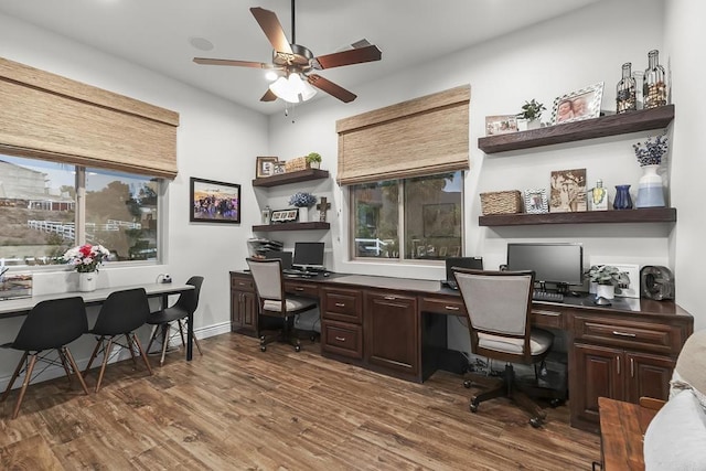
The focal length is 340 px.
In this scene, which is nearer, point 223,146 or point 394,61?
point 394,61

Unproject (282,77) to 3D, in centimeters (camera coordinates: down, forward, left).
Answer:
(-123, 264, 55)

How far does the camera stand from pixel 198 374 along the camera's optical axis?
3.22 meters

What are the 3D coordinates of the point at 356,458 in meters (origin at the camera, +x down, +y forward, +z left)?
(1.33, 2.01, -0.02)

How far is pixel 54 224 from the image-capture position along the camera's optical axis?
332cm

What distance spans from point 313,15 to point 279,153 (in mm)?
2420

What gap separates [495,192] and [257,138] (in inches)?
140

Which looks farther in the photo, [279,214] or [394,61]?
[279,214]

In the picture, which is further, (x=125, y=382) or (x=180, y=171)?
(x=180, y=171)

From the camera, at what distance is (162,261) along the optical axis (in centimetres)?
407

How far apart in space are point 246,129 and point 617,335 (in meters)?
4.78

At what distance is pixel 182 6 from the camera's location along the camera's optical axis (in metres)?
2.80

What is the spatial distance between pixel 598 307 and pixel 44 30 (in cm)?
511

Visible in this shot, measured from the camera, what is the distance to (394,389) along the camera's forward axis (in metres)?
2.89

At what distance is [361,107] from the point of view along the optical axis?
4.18 meters

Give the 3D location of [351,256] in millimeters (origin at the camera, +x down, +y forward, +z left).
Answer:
(274, 4410, 22)

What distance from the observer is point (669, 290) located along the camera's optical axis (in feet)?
7.70

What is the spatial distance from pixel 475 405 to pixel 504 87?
2772 mm

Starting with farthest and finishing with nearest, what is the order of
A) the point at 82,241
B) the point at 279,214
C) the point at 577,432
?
the point at 279,214
the point at 82,241
the point at 577,432

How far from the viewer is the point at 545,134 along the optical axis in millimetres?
2746

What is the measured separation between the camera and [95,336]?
134 inches

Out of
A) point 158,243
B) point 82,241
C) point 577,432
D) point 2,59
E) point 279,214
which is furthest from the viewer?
point 279,214

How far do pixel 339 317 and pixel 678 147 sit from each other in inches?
116
